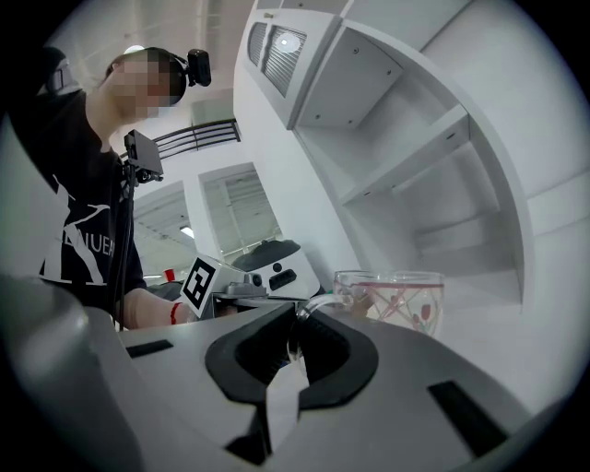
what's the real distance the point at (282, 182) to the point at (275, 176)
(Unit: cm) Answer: roughly 16.8 centimeters
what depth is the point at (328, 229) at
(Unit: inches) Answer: roughly 32.4 inches
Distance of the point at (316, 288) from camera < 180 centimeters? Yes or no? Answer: yes
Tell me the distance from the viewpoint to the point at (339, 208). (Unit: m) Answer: roughly 0.297 meters
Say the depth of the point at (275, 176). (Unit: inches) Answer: roughly 51.0 inches
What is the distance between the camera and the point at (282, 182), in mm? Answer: roughly 1199 millimeters
